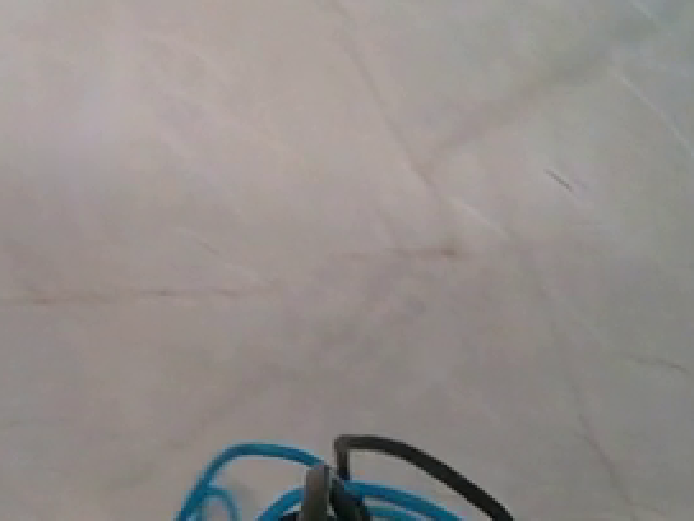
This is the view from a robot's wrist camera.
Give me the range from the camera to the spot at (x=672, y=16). 18.1 centimetres
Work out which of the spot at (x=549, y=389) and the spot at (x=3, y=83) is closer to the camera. the spot at (x=549, y=389)
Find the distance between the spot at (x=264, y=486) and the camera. 19.4 centimetres
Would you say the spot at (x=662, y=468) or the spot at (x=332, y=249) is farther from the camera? the spot at (x=332, y=249)
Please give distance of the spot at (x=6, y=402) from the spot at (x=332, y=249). 8.7 centimetres
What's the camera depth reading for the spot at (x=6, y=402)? 22.4 centimetres
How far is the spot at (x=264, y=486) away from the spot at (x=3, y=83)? 12.1 centimetres
